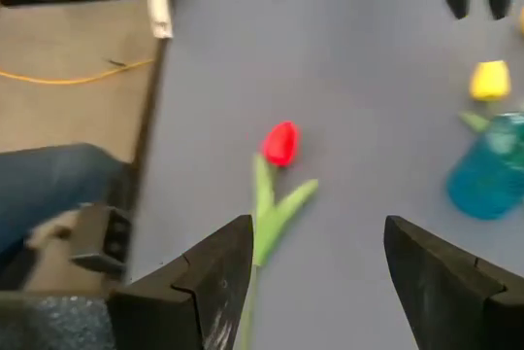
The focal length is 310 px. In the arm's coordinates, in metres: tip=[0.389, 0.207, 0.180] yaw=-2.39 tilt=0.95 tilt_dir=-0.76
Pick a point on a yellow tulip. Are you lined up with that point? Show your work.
Yellow tulip: pixel (491, 87)
Where the gripper would land, going straight down: (321, 318)
Error right in the picture ~ 0.202 m
Error up in the picture ~ 0.234 m
Picture right, in the arm's axes = (cos(yaw), sin(yaw)) = (cos(-2.39), sin(-2.39)) = (-0.731, -0.683)
Picture up, in the arm's axes = (-sin(yaw), cos(yaw)) = (0.683, -0.731)
Move = error right * picture right + error up * picture up = 0.202 * (-0.731, -0.683) + 0.234 * (0.683, -0.731) = (0.012, -0.309) m
New position = tip + move = (0.389, 0.207) + (0.012, -0.309) = (0.401, -0.102) m
Distance to move = sqrt(0.012**2 + (-0.309)**2) = 0.309 m
Lined up (within 0.02 m)? 0.309 >= 0.02, so no
